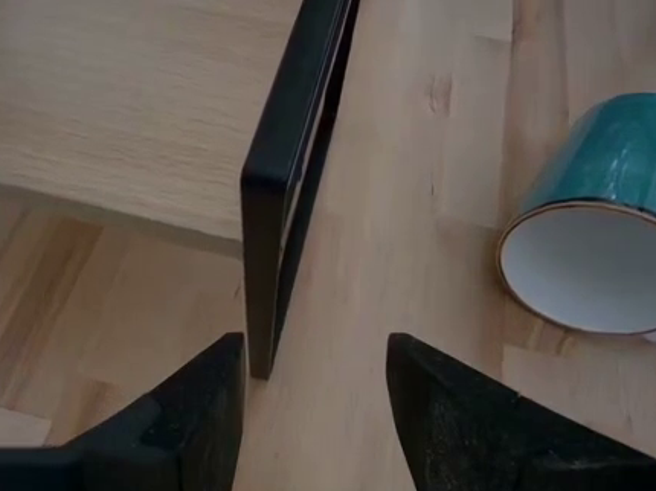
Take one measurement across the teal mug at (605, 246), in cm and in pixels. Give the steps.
Physical size ≈ 14.1 cm
Edges: (595, 332), (623, 94)
Size in pixels = √((623 − 595)² + (332 − 94)²) = 240 px
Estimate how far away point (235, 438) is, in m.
0.093
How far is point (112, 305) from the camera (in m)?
0.284
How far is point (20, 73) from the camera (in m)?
0.164
